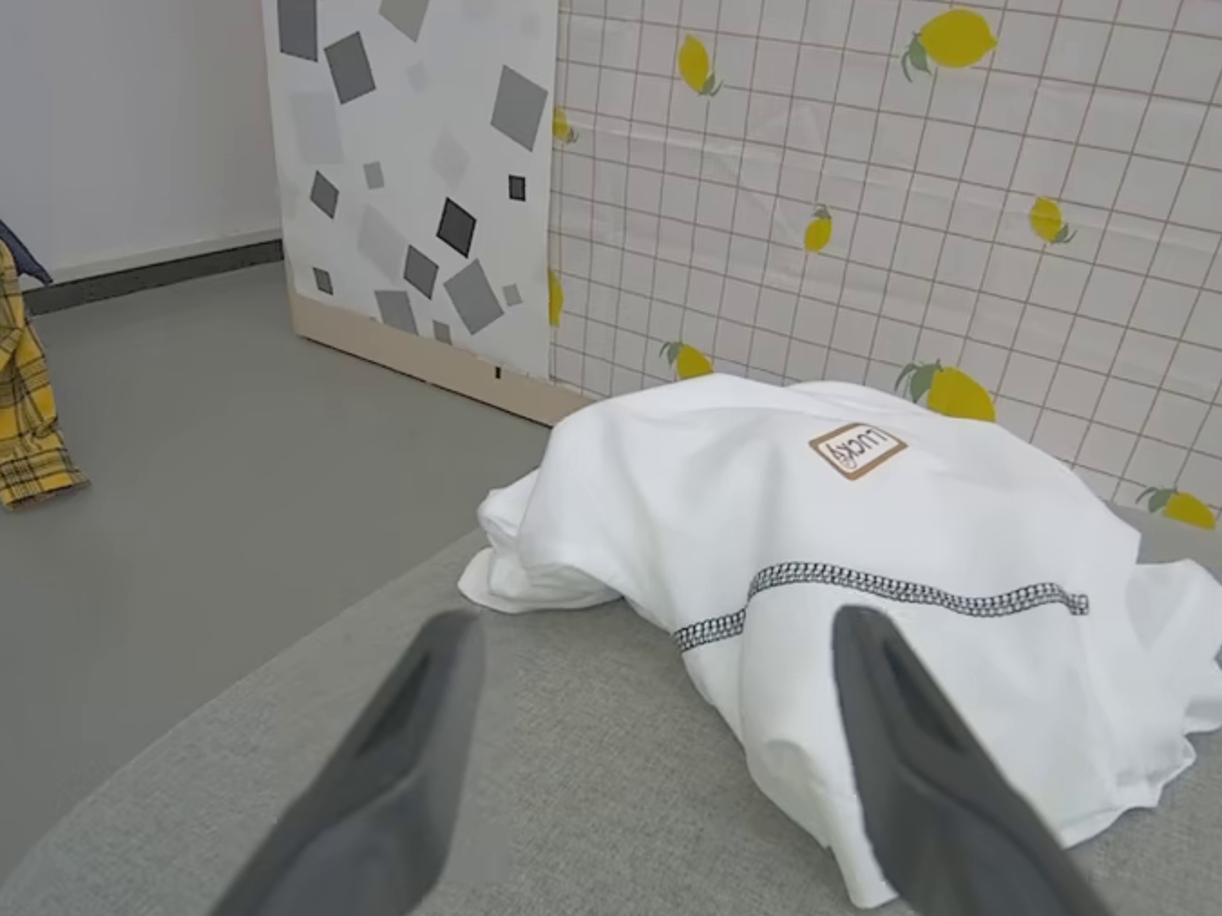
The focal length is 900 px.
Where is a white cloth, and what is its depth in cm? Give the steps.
Location: (717, 482)
Endpoints: (606, 400), (1122, 810)
Apparent size = √((1122 - 606)² + (810 - 400)²) = 659 px
True size ≈ 22.0 cm
Distance = focal length × true size / apparent size = 900 × 22.0 / 659 = 30.0 cm
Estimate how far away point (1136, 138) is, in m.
0.787
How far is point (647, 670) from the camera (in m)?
0.329
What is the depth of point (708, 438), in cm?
32.2
